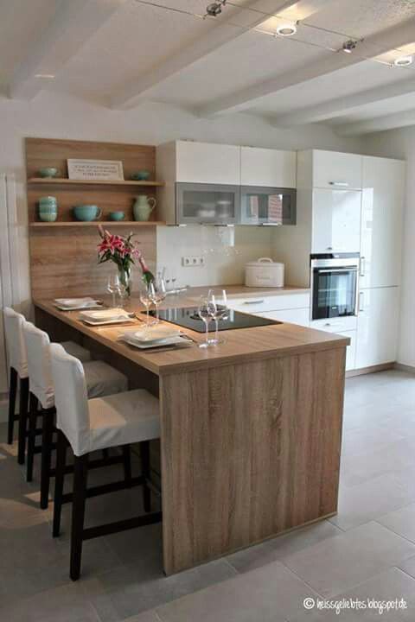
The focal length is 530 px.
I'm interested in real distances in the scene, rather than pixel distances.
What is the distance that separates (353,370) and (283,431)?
301cm

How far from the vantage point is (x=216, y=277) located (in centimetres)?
506

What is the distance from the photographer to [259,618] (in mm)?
2006

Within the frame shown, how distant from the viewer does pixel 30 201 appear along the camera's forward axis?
4.14 m

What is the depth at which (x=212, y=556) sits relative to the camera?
7.79ft

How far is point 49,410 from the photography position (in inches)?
109

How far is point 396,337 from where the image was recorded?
18.4 ft

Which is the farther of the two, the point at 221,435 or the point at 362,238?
the point at 362,238

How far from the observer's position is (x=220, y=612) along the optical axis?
2.04 m

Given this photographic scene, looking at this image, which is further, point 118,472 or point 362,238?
point 362,238

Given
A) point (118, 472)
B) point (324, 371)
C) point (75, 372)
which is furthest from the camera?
point (118, 472)

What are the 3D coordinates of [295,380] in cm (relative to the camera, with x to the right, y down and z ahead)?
(41, 33, 250)

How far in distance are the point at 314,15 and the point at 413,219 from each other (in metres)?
3.07

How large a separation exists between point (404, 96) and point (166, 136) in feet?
6.36

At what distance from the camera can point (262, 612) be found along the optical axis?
2.04 m

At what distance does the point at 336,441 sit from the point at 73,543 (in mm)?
1330

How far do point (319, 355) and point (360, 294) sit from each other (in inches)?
113

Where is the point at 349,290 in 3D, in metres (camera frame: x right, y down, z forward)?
(1.37, -0.20, 5.14)

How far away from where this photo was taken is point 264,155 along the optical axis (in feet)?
15.5

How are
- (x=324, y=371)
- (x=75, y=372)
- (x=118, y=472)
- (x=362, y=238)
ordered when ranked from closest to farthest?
(x=75, y=372) < (x=324, y=371) < (x=118, y=472) < (x=362, y=238)

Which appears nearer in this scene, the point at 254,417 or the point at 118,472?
the point at 254,417

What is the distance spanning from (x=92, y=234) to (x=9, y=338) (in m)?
1.28

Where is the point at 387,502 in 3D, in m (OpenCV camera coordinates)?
(0.97, 1.03, 2.87)
